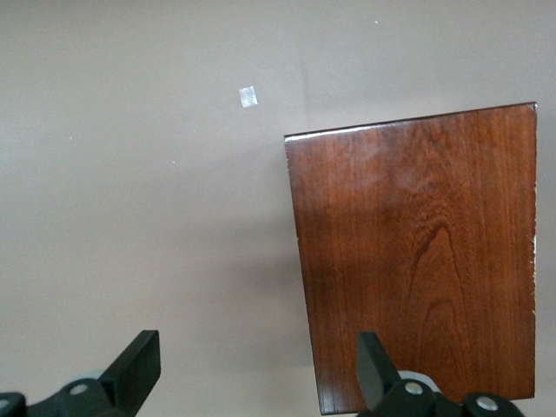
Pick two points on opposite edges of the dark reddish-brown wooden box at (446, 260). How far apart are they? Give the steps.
True span: about 25.2 cm
Endpoints: (303, 279), (534, 249)
Span in the image = sqrt((534 - 303)^2 + (279 - 249)^2) = 233 px
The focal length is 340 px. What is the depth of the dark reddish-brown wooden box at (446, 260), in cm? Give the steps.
Distance from the camera = focal length * true span / span in the image = 340 * 25.2 / 233 = 36.8 cm
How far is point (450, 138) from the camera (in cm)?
34.4
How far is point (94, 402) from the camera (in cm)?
9.9
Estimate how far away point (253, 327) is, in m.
0.624
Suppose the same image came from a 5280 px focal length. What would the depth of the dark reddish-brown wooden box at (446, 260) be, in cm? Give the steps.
Distance from the camera = focal length * true span / span in the image = 5280 * 25.2 / 233 = 571.1 cm
